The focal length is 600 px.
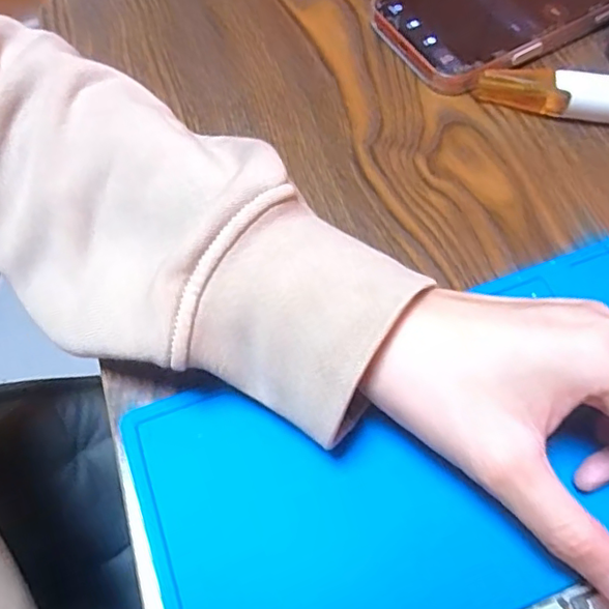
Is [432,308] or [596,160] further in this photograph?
[596,160]

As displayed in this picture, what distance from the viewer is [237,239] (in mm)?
206

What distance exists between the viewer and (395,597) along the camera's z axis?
0.683 ft

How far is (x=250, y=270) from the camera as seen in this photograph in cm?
20.6

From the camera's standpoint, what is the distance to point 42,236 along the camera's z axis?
0.814 feet

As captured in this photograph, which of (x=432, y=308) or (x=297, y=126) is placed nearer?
(x=432, y=308)

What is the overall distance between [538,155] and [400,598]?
214 mm

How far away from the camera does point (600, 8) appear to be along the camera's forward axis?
323 millimetres

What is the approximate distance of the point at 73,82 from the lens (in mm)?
247

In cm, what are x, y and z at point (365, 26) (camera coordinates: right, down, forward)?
(3.5, -15.9, 34.3)

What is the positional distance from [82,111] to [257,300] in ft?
0.368

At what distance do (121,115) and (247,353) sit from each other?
113 mm

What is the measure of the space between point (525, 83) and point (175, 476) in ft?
0.819

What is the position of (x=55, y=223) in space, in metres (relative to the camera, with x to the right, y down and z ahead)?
(-0.101, -0.033, 0.243)

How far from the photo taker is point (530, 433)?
188 mm

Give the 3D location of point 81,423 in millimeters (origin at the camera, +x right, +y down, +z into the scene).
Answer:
(-168, 89, 450)

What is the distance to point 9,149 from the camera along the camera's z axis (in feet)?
0.804

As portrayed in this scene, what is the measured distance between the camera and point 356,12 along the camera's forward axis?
1.137 ft

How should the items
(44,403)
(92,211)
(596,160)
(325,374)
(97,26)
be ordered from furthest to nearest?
(44,403) > (97,26) > (596,160) > (92,211) > (325,374)

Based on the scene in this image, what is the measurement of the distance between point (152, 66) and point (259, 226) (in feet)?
0.575

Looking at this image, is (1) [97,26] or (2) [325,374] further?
(1) [97,26]

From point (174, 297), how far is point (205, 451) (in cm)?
6.9

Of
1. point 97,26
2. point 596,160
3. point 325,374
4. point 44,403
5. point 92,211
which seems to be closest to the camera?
point 325,374
